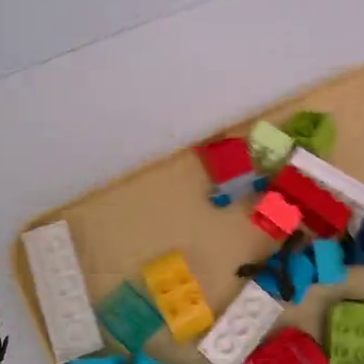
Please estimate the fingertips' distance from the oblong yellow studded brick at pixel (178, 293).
Approximately 8.4in.
